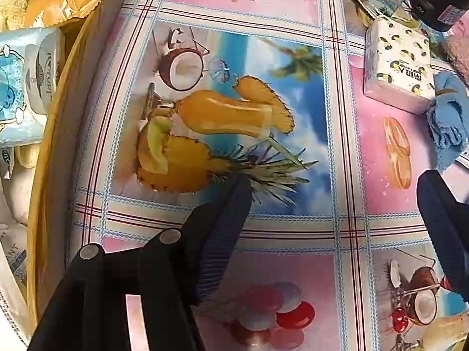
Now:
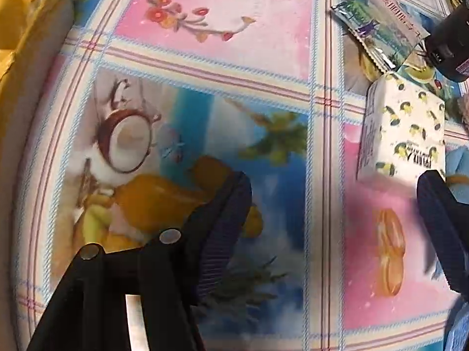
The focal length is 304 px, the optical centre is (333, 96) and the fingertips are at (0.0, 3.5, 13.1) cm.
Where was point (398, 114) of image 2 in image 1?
[390, 42]
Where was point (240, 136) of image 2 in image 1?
[271, 62]
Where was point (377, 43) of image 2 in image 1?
out of view
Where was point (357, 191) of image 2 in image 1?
[365, 102]
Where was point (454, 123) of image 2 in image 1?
[441, 61]
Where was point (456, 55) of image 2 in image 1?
[436, 7]
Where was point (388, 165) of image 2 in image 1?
[386, 75]
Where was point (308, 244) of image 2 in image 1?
[331, 139]
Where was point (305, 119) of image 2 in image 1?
[319, 51]
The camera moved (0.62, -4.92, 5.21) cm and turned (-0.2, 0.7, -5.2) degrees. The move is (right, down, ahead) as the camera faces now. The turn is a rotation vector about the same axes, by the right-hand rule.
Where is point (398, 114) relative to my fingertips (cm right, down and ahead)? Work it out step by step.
In image 1: (390, 42)
Lens distortion: small
With the camera's turn undone = (390, 42) rotated by (0.2, -0.7, 5.2) degrees = (391, 46)
Shift in y = 46 − 114 = -68 px
Pixels from centre = 46 − 96 = -50 px
Depth = (focal length × move down − pixels from centre × move ahead) / shift = (304 × (-4.92) − (-50) × 5.21) / (-68) = (-1495.68 − (-260.5)) / (-68) = -1235.18 / (-68) = 18.2 cm
Right of the camera = (x − centre x) × depth / focal length = (398 − 333) × 18.2 / 304 = 3.9 cm
Down from the camera = (y − centre y) × depth / focal length = (114 − 96) × 18.2 / 304 = 1.1 cm
From the fingertips = (right, down, depth) − fingertips = (3.9, 1.1, 18.2) − (0.0, 3.5, 13.1) = (3.9, -2.4, 5.1) cm
If I closed now, would that point be between the fingertips? no
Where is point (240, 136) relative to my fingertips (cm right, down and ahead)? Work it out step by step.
In image 1: (271, 62)
Lens distortion: small
With the camera's turn undone = (271, 62) rotated by (0.2, -0.7, 5.2) degrees = (270, 55)
Shift in y = 55 − 136 = -81 px
Pixels from centre = 55 − 96 = -41 px
Depth = (focal length × move down − pixels from centre × move ahead) / shift = (304 × (-4.92) − (-41) × 5.21) / (-81) = (-1495.68 − (-213.61)) / (-81) = -1282.07 / (-81) = 15.8 cm
Right of the camera ≈ -5.0 cm
Down from the camera ≈ 2.2 cm
From the fingertips = (right, down, depth) − fingertips = (-5.0, 2.2, 15.8) − (0.0, 3.5, 13.1) = (-5.0, -1.3, 2.7) cm
If I closed now, would that point be between the fingertips? no
